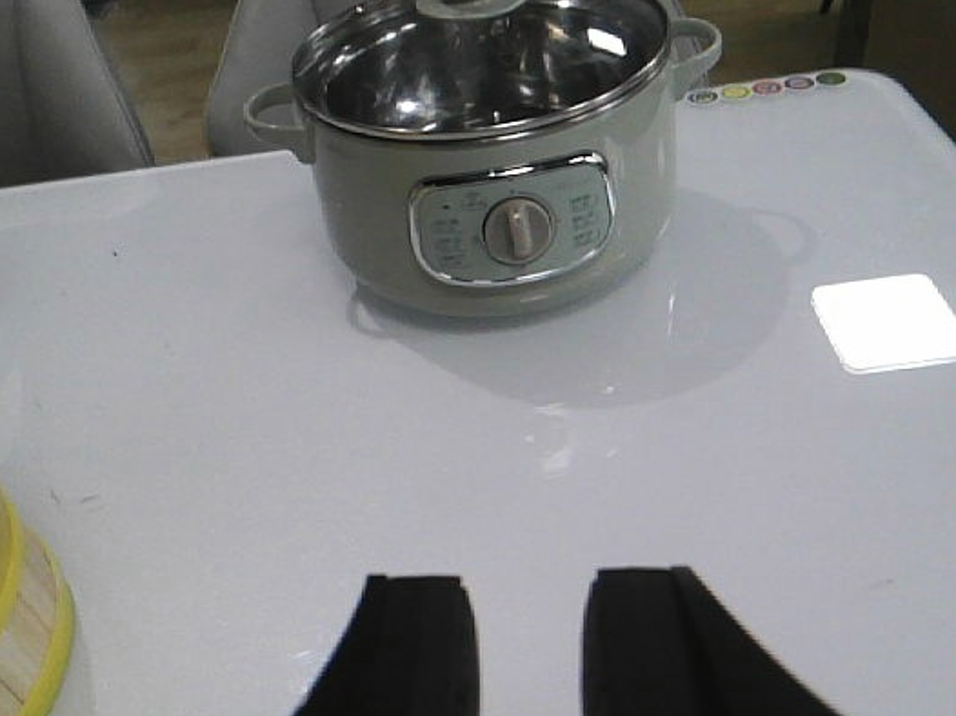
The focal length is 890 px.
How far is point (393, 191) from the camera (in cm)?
51.2
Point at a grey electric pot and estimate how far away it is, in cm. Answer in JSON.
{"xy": [522, 169], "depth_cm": 49.3}
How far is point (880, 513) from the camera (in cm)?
44.8
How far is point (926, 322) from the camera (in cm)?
54.7
